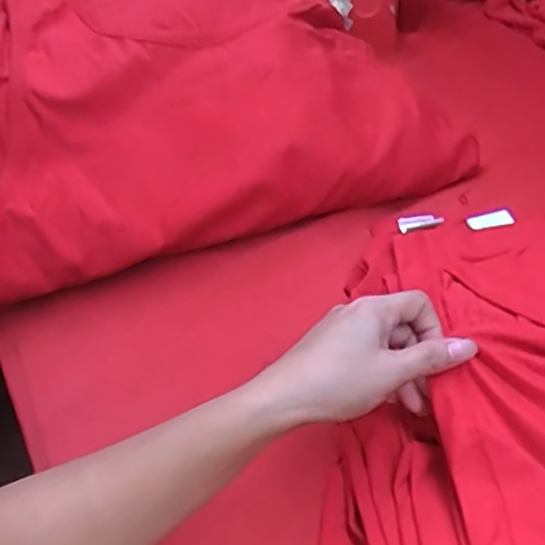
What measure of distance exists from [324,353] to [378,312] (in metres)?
0.043

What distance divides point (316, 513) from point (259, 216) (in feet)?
0.843

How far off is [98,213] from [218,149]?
0.118m

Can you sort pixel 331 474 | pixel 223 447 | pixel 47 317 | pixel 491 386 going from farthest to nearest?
1. pixel 47 317
2. pixel 331 474
3. pixel 491 386
4. pixel 223 447

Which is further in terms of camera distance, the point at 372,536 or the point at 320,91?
the point at 320,91

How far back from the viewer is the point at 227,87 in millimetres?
555

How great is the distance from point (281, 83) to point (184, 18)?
11.3cm

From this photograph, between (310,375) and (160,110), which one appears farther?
(160,110)

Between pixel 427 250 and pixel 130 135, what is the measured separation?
272 mm

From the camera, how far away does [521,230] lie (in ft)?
1.669

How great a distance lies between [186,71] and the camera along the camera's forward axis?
22.16 inches

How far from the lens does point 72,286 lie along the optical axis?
0.517 metres

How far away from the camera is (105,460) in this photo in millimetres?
333

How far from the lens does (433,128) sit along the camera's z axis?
0.579 metres

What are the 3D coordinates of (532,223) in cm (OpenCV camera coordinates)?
(21.1, -3.9, 51.4)

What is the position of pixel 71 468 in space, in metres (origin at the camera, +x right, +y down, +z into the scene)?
(-0.114, 0.111, 0.337)

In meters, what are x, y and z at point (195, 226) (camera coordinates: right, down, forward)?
(-0.069, -0.041, 0.537)

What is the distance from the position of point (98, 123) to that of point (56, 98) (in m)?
0.043

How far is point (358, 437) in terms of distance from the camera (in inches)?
16.72

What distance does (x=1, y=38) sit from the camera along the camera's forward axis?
20.77 inches

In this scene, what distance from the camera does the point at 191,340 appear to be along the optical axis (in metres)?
0.536

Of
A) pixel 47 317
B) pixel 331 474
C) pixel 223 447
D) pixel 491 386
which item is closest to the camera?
pixel 223 447

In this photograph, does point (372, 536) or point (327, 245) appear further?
point (327, 245)
